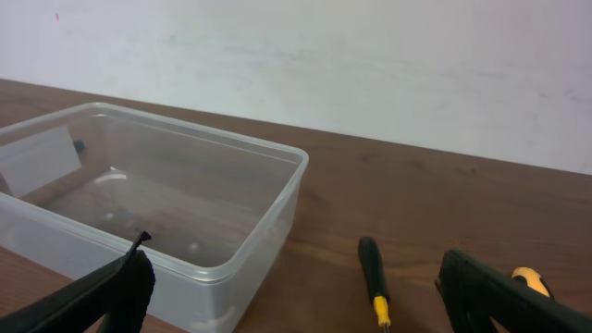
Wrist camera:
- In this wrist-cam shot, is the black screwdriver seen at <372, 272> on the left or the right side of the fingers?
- right
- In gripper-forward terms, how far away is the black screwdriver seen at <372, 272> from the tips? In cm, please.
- 15.6 cm
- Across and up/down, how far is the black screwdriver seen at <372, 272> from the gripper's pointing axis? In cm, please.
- right: 7.8 cm / down: 15.0 cm
